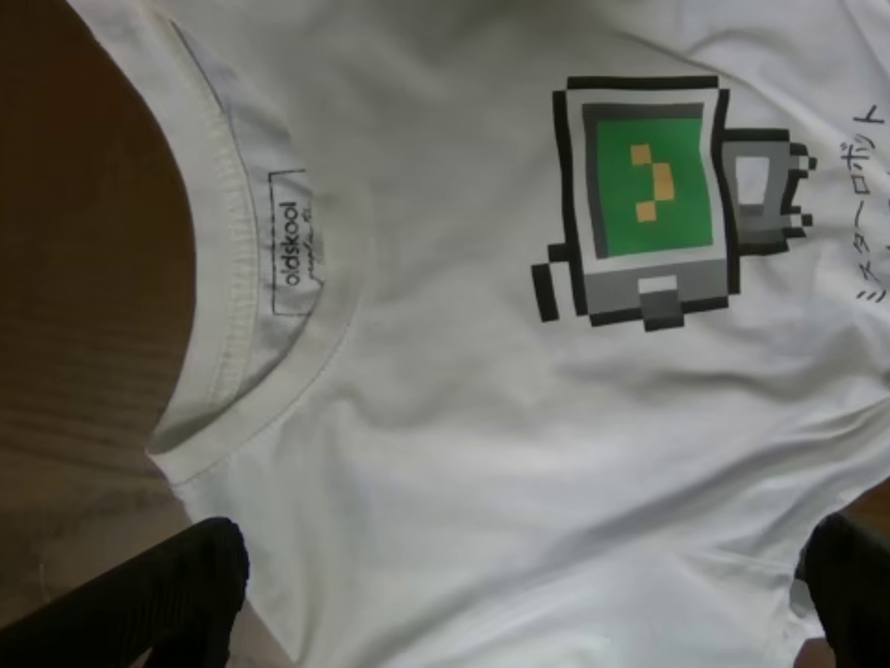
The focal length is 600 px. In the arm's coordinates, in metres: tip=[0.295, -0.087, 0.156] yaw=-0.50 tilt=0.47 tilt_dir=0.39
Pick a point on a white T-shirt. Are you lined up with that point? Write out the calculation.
White T-shirt: at (646, 251)
Spot straight below the gripper: (403, 378)
Offset right in the image ~ 0.111 m
Offset up in the image ~ 0.056 m
Image right, in the arm's axes = (cos(yaw), sin(yaw)) = (cos(-0.50), sin(-0.50)) = (0.878, -0.479)
Image up, in the arm's axes = (-sin(yaw), cos(yaw)) = (0.479, 0.878)
Move = offset right * image right + offset up * image up = 0.111 * (0.878, -0.479) + 0.056 * (0.479, 0.878) = (0.124, -0.004) m
New position = tip + move = (0.295, -0.087) + (0.124, -0.004) = (0.419, -0.091) m
Length of the move = sqrt(0.124**2 + (-0.004)**2) = 0.124 m
Lined up (within 0.02 m)? 0.124 >= 0.02, so no
